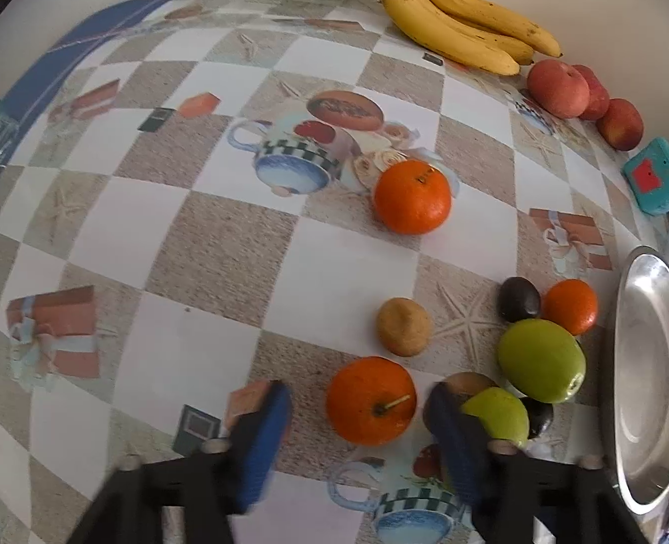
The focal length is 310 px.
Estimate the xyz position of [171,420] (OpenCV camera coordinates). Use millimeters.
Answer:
(-77, 66, 115)

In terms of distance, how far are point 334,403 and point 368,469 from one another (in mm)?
43

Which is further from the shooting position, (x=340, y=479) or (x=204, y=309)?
(x=204, y=309)

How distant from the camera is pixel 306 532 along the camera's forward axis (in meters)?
0.104

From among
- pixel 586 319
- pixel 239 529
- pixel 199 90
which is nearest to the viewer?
pixel 239 529

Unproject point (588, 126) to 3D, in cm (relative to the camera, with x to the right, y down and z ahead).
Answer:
(33.0, -21.0, 27.0)

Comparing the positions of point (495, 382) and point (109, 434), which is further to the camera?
point (495, 382)

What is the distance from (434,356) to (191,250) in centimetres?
13.4

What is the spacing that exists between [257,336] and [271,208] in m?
0.067

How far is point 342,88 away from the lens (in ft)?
0.652

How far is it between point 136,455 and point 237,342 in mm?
80

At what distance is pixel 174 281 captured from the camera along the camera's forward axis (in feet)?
0.454

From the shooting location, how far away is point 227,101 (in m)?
0.183

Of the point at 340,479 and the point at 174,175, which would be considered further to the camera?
the point at 174,175

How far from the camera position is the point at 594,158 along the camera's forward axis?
0.774 feet

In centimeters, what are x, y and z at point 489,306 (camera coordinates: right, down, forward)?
(8.7, 1.8, 15.6)

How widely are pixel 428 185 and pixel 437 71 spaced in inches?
6.86

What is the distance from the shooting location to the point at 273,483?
0.366 feet

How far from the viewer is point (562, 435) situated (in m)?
0.133

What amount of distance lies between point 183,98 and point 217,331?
174mm

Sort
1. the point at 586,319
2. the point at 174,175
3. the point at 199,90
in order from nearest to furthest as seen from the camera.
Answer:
the point at 586,319, the point at 174,175, the point at 199,90

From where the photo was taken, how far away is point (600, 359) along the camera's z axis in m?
0.153

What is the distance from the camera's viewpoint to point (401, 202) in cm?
13.9
